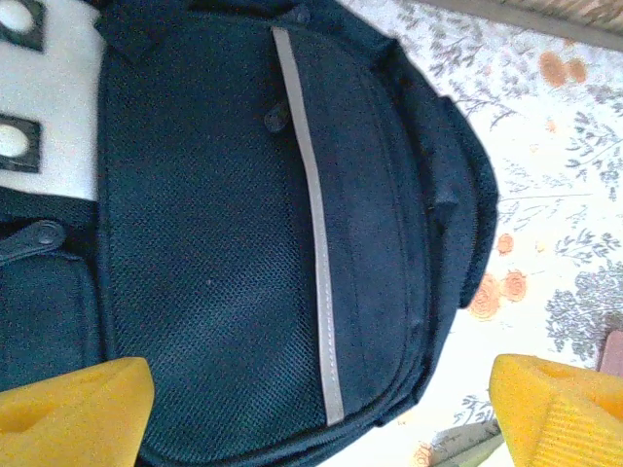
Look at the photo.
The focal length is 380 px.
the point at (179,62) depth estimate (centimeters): 20.0
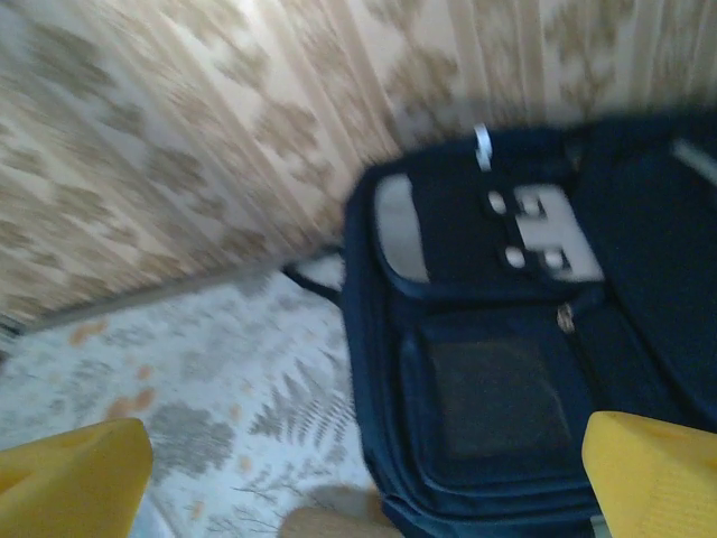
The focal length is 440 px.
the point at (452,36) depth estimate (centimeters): 36.5
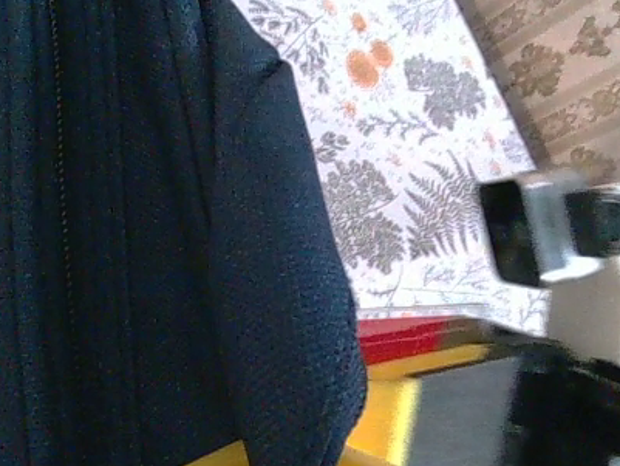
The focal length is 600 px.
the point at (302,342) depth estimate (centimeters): 7.2
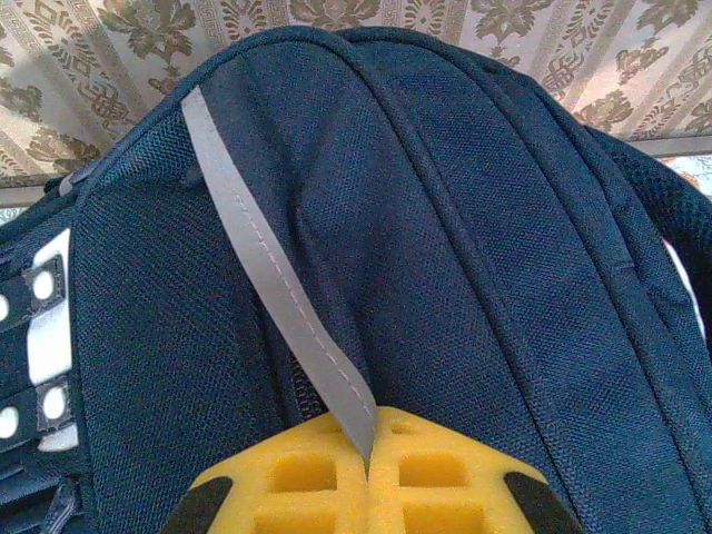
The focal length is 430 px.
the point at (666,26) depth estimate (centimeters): 37.6
